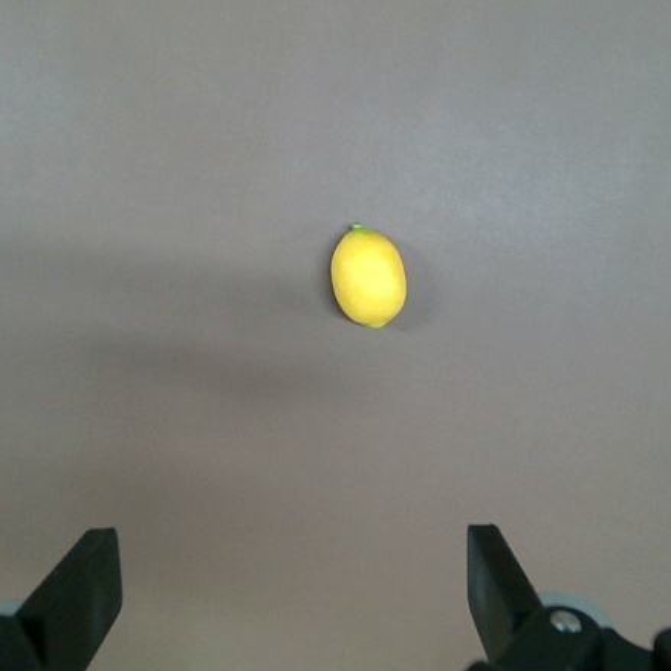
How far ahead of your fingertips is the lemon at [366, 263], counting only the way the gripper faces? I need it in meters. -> 0.342 meters
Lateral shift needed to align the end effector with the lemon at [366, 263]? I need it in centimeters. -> 4.1 centimeters right
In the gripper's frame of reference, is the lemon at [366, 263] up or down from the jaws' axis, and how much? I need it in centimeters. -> 6.7 centimeters up
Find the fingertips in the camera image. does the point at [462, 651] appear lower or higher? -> lower
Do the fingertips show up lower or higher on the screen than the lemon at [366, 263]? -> lower
